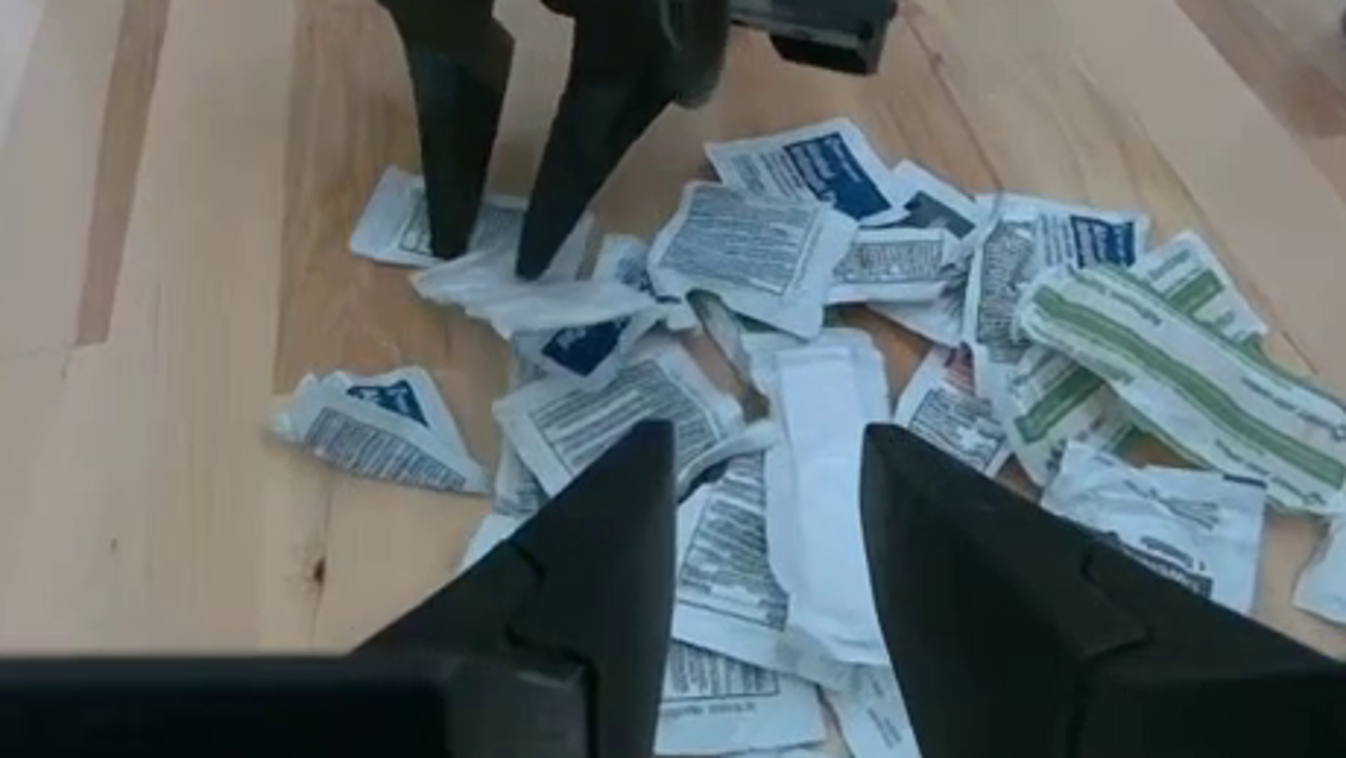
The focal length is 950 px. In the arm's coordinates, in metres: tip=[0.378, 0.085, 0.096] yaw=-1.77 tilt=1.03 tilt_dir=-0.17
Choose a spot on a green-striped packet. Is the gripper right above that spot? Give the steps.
Green-striped packet: at (1236, 411)
Spot straight below the gripper: (751, 701)
Error right in the picture ≈ 0.119 m
Error up in the picture ≈ 0.066 m
Picture right, in the arm's axes = (cos(yaw), sin(yaw)) = (cos(-1.77), sin(-1.77)) = (-0.198, -0.980)
Picture up, in the arm's axes = (-sin(yaw), cos(yaw)) = (0.980, -0.198)
Move = error right * picture right + error up * picture up = 0.119 * (-0.198, -0.980) + 0.066 * (0.980, -0.198) = (0.041, -0.130) m
New position = tip + move = (0.378, 0.085) + (0.041, -0.130) = (0.419, -0.045) m
Distance to move = sqrt(0.041^2 + (-0.130)^2) = 0.136 m
Lined up (within 0.02 m)? 0.136 >= 0.02, so no
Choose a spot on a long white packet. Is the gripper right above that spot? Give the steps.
Long white packet: at (1183, 516)
Spot straight below the gripper: (751, 701)
Error right in the picture ≈ 0.099 m
Error up in the picture ≈ 0.039 m
Picture right, in the arm's axes = (cos(yaw), sin(yaw)) = (cos(-1.77), sin(-1.77)) = (-0.198, -0.980)
Picture up, in the arm's axes = (-sin(yaw), cos(yaw)) = (0.980, -0.198)
Move = error right * picture right + error up * picture up = 0.099 * (-0.198, -0.980) + 0.039 * (0.980, -0.198) = (0.019, -0.105) m
New position = tip + move = (0.378, 0.085) + (0.019, -0.105) = (0.397, -0.020) m
Distance to move = sqrt(0.019^2 + (-0.105)^2) = 0.107 m
Lined up (within 0.02 m)? 0.107 >= 0.02, so no
